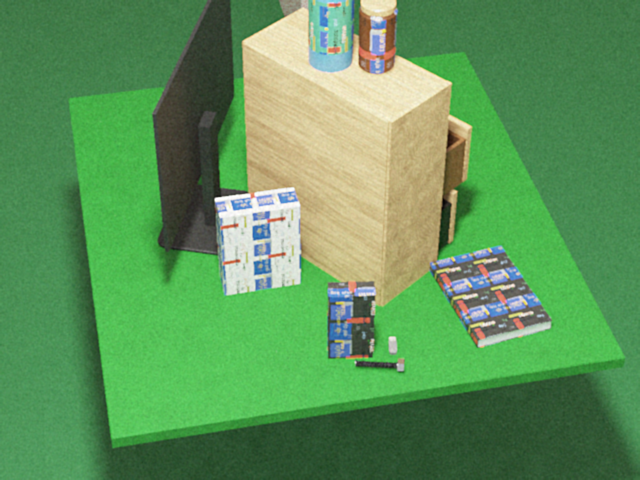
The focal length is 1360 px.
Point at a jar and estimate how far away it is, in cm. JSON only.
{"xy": [377, 35], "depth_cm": 254.3}
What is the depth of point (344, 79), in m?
2.595
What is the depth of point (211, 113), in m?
2.831
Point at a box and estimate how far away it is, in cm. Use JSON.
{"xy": [350, 319], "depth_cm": 261.7}
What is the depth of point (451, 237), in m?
2.925
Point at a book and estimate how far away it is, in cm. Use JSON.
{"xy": [490, 296], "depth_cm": 279.1}
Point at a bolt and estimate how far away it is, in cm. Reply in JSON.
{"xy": [383, 364], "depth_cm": 265.5}
